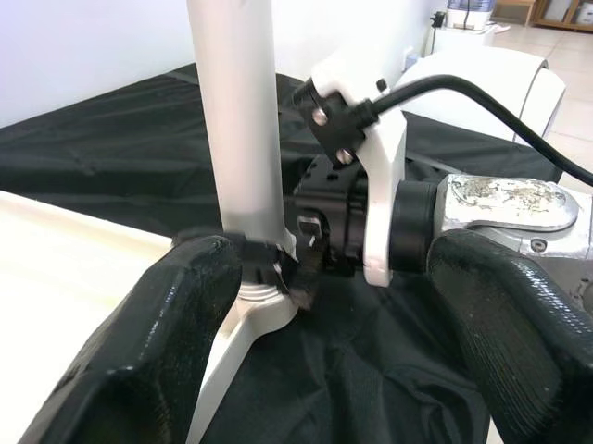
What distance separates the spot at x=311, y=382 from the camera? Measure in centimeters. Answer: Depth: 24.1 centimeters.
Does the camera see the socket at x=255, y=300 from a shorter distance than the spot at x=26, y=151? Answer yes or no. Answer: yes
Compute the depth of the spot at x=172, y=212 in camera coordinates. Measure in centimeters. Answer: About 37.8 centimeters.
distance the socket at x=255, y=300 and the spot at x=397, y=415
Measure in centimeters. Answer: I'd say 11.2 centimeters.
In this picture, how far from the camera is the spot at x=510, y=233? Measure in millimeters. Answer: It's about 167 millimeters away.
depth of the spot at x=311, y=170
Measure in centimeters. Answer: About 22.7 centimeters.
